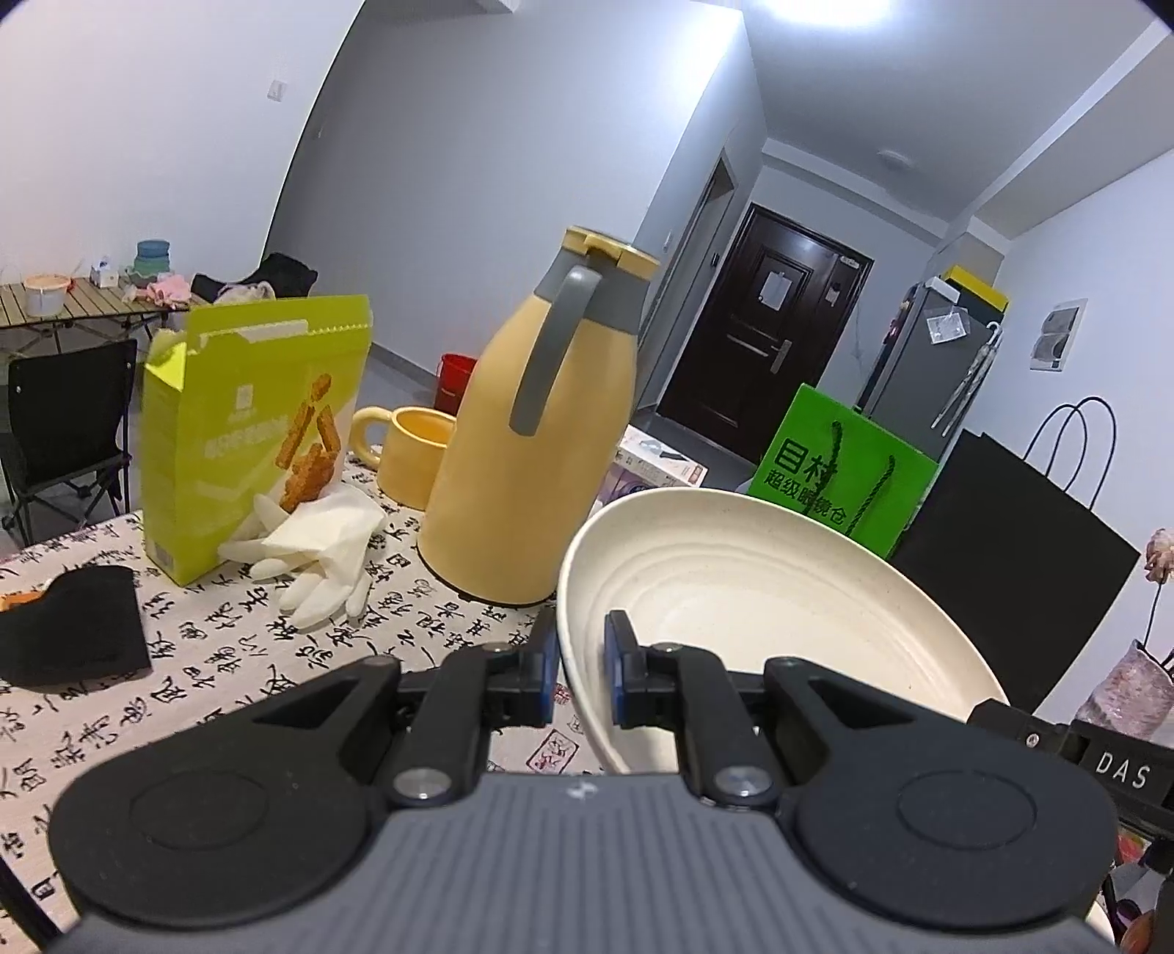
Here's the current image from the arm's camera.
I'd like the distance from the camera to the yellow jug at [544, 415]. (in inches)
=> Looks like 16.4 in.
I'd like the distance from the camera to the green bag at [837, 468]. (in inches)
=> Looks like 21.5 in.
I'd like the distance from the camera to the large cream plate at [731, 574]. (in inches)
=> Looks like 9.1 in.
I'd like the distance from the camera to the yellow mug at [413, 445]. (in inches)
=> Looks like 21.6 in.
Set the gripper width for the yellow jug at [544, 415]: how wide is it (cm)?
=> 13.4 cm wide.
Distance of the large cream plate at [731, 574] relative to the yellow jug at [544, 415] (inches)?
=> Just about 9.0 in.
